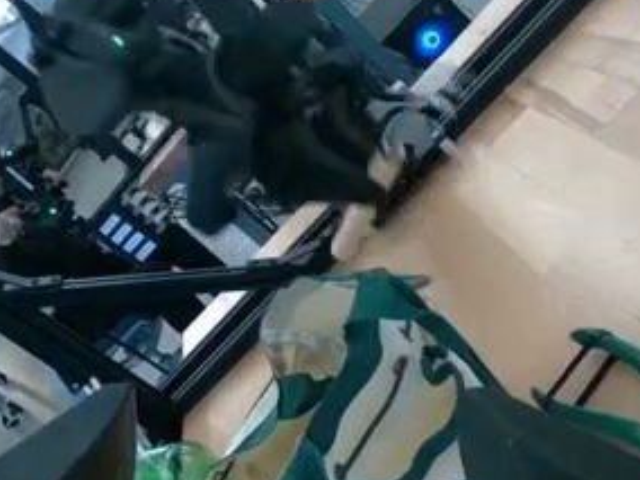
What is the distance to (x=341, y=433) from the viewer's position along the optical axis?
0.315 meters

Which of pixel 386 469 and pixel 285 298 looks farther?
pixel 285 298

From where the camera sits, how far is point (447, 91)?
0.757 metres

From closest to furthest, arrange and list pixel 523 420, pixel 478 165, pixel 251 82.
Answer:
pixel 523 420
pixel 251 82
pixel 478 165

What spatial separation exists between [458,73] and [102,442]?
0.726 meters

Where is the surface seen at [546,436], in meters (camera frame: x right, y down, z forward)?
(0.027, 0.023, 0.089)

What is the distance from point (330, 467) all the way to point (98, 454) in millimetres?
235

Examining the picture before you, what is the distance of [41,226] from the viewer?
206.8cm

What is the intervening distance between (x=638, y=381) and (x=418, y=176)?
0.370 metres

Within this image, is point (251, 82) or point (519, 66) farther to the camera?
point (519, 66)

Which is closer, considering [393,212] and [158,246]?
[393,212]

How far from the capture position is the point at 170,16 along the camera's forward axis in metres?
0.479

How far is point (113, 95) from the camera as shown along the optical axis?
42.8cm

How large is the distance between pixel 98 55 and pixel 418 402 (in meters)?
0.271

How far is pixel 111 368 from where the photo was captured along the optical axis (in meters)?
0.760

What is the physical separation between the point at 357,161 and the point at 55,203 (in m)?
1.752

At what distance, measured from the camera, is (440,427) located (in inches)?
13.01

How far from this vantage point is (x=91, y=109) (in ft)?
1.408

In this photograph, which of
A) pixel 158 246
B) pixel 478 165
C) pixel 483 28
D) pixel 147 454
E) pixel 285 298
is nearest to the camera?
pixel 285 298

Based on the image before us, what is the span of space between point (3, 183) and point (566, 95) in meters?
1.796

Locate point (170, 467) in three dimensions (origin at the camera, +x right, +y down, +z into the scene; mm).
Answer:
(-120, 182, 564)

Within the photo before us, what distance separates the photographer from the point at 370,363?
33.1 centimetres

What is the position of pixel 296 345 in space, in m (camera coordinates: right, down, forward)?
(-0.014, 0.059, 0.406)
